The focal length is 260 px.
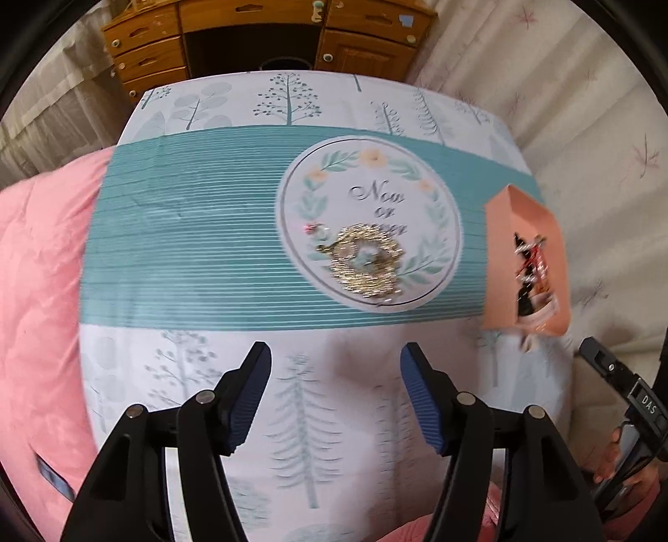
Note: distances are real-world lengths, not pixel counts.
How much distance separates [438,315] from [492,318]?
66mm

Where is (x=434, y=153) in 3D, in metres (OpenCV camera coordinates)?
(0.135, -0.170, 0.290)

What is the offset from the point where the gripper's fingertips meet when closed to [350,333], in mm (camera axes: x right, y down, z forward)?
(15, 10, 90)

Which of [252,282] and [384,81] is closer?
[252,282]

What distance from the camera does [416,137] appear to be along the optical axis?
0.290 metres

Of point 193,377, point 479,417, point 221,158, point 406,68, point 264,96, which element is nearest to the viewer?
point 479,417

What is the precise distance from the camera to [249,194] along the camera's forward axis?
232 millimetres

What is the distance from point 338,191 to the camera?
249 millimetres

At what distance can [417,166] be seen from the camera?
0.277 meters

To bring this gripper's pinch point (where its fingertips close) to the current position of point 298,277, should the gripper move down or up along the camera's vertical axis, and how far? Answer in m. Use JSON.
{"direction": "up", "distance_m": 0.040}

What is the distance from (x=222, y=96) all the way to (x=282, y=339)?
32.3 centimetres

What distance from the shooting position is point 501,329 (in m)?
0.231

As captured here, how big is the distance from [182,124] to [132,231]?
15.1 centimetres

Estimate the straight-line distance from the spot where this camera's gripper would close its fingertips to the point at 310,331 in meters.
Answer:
0.087

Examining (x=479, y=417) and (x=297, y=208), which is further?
(x=297, y=208)

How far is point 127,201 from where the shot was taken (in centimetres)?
20.7

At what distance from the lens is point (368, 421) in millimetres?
206

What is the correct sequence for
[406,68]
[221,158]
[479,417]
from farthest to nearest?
[406,68], [221,158], [479,417]

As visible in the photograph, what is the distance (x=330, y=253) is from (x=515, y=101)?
56.6 centimetres

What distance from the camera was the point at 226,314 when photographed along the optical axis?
0.206 meters

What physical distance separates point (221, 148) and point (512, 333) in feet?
1.287

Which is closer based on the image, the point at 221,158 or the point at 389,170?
the point at 221,158

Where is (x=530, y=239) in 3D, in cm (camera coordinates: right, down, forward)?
(28.9, -6.3, 29.1)

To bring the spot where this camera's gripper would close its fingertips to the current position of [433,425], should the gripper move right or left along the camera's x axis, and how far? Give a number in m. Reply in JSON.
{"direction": "right", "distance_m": 0.033}

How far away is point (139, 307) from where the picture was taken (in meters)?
0.191

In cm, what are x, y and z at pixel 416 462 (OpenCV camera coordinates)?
(8.5, 18.3, 20.3)

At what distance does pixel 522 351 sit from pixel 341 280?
0.817 ft
